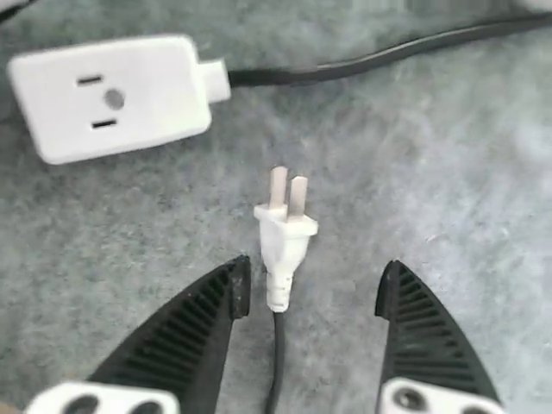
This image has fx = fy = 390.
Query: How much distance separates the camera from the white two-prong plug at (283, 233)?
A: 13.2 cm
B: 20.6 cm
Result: A
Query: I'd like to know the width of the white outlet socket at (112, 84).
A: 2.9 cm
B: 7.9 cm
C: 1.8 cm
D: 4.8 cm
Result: A
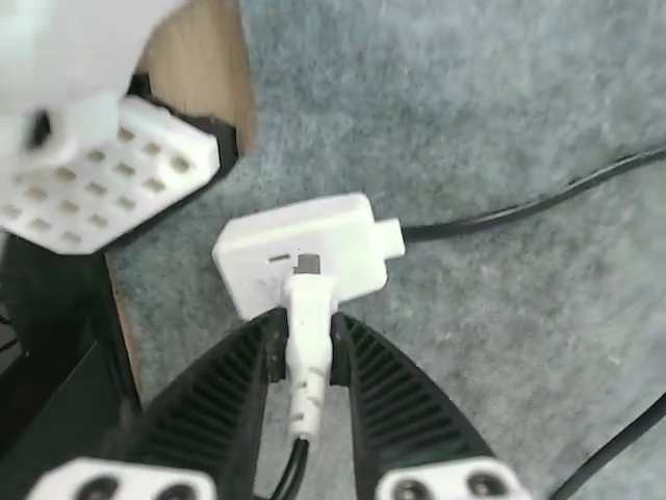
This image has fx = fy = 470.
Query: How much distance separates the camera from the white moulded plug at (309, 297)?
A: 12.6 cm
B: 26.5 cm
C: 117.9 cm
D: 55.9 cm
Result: A
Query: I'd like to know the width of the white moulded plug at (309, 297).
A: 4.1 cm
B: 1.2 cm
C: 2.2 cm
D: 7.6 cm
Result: B
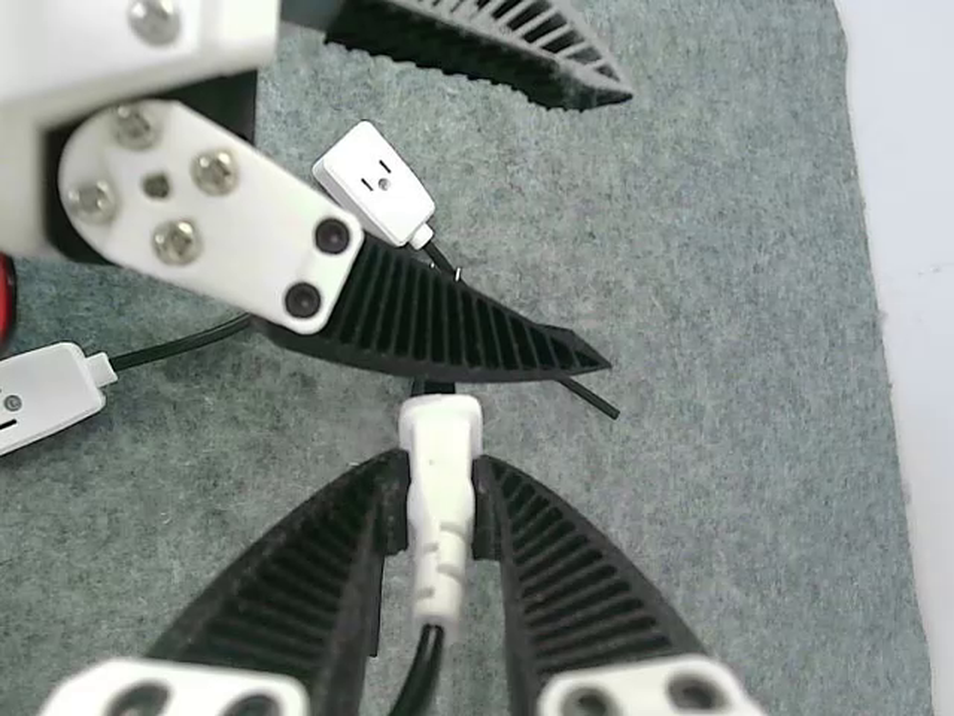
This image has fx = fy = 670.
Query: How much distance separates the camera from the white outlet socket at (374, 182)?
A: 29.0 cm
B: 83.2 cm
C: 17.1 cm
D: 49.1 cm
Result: A
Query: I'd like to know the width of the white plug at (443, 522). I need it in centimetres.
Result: 1.2 cm
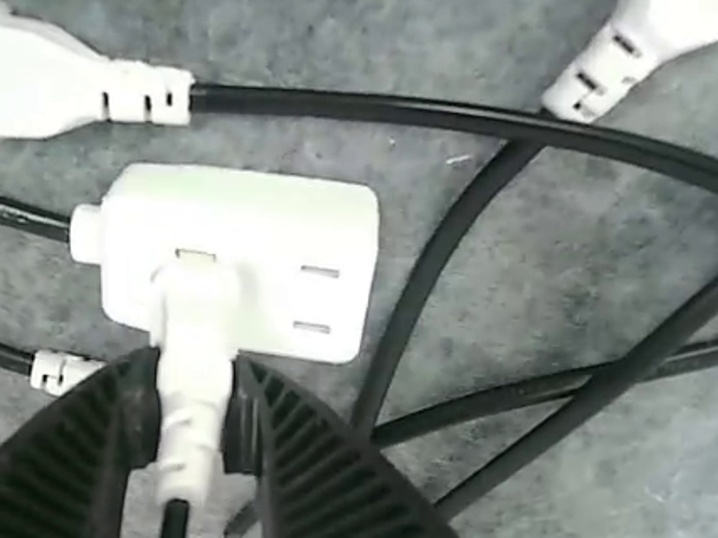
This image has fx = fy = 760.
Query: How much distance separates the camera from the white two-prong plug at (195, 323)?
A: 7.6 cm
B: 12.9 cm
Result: B
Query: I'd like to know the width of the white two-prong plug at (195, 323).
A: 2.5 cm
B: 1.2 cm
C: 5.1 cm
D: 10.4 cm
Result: B
